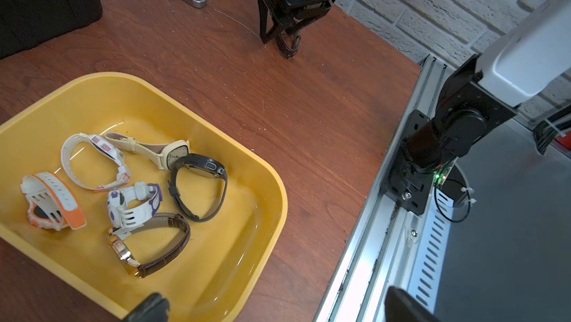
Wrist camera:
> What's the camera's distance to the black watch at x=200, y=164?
25.0 centimeters
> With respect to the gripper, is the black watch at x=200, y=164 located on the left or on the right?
left
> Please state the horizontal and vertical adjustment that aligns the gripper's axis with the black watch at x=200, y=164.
8.7 centimeters left and 2.6 centimeters down
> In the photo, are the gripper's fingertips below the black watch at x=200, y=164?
yes
